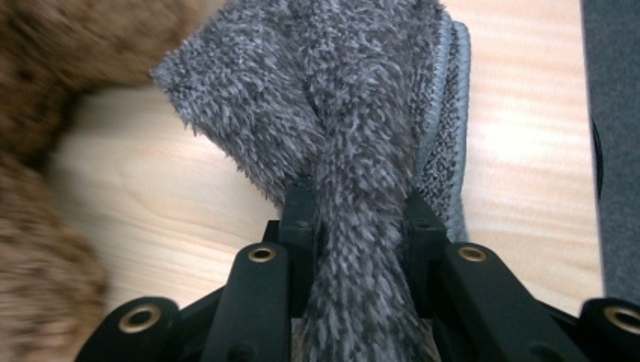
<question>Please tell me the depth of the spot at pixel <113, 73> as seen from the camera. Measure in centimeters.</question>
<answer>roughly 15.6 cm</answer>
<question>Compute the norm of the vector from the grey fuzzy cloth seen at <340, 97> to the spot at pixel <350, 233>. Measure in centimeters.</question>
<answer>roughly 5.0 cm</answer>
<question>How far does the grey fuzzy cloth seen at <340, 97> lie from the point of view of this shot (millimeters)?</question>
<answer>roughly 112 mm</answer>
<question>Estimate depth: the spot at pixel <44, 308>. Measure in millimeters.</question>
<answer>roughly 116 mm</answer>
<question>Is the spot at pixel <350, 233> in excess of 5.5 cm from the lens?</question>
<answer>yes</answer>
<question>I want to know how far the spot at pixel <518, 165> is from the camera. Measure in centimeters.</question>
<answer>roughly 14.8 cm</answer>
